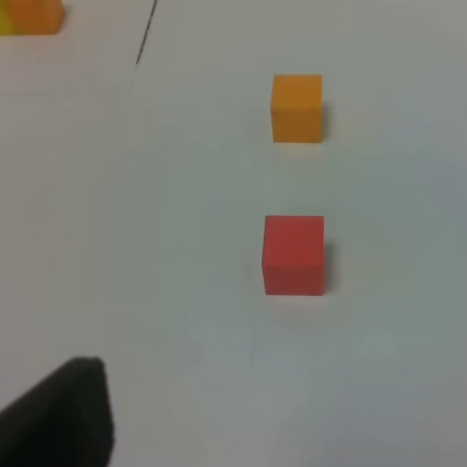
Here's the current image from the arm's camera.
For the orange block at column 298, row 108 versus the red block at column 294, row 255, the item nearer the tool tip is the red block.
